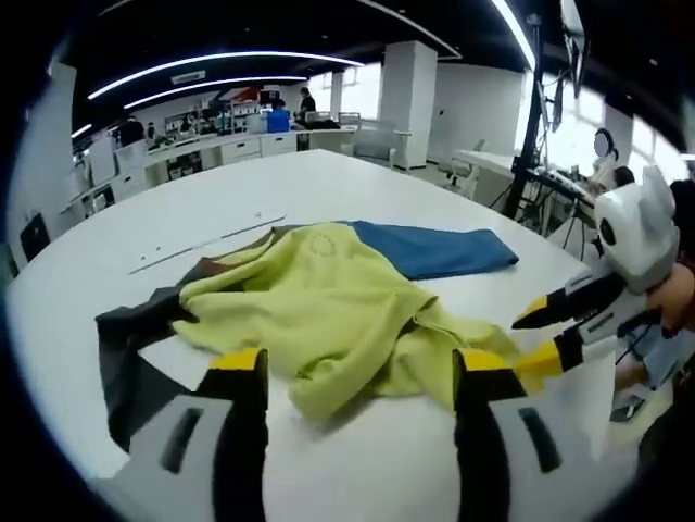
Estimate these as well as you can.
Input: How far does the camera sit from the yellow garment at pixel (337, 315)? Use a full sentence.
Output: The yellow garment at pixel (337, 315) appears at a camera distance of 17.8 centimetres.
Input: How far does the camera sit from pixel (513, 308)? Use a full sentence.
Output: Pixel (513, 308) appears at a camera distance of 22.9 centimetres.
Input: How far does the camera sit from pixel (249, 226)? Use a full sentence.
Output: Pixel (249, 226) appears at a camera distance of 34.3 centimetres.
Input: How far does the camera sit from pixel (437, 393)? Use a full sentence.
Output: Pixel (437, 393) appears at a camera distance of 14.6 centimetres.
